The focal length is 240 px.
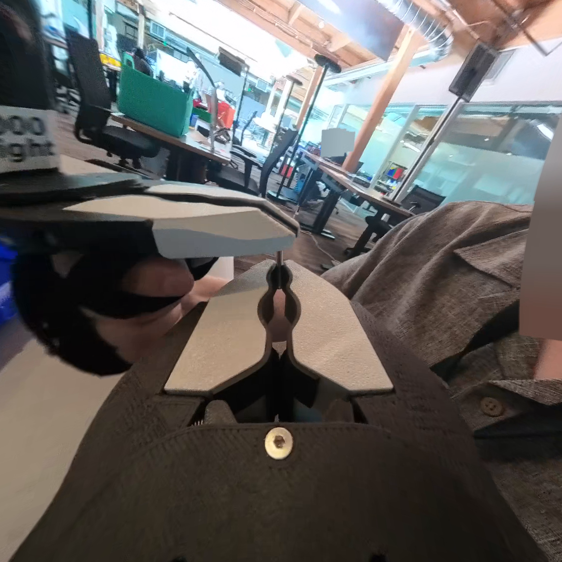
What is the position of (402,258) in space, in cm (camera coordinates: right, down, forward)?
(14.2, -2.7, 27.6)

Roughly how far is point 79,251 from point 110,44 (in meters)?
7.513

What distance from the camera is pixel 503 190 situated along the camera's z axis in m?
3.269

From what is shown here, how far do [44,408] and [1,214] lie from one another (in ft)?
0.765

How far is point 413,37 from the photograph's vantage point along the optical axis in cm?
321.7

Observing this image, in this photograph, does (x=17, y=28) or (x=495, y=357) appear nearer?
(x=17, y=28)

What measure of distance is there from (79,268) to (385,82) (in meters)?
4.878

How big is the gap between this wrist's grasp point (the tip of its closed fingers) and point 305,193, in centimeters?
426.6

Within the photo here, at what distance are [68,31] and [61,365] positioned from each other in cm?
237.2

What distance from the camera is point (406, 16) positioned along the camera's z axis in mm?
2857

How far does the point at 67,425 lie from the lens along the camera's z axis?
0.722ft

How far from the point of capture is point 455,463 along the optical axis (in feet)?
0.162

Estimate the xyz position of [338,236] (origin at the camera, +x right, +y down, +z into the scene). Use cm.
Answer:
(91.3, -70.0, 374.4)

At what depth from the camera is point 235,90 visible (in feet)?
15.648

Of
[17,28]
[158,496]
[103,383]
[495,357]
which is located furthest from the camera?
[103,383]

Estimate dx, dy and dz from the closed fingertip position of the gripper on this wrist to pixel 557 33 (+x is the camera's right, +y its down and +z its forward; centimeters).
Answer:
(320.1, -285.8, 258.9)

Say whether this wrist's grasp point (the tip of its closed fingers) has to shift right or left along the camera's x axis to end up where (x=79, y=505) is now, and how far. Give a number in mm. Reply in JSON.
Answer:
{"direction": "left", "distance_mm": 37}

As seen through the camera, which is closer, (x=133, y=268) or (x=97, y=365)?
(x=133, y=268)

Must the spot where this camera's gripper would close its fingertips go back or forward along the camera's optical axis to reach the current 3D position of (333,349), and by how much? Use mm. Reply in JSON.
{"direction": "back", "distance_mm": 69}

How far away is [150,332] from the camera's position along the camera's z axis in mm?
138

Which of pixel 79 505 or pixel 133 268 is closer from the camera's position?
pixel 79 505

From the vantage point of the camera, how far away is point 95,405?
240 millimetres

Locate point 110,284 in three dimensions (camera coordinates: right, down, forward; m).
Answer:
(-0.075, 0.001, 0.103)

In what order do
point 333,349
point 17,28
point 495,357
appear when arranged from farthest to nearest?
point 495,357, point 17,28, point 333,349

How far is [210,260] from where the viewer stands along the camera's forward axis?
146 mm

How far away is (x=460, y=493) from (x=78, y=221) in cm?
12.6

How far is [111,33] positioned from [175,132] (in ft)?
18.669
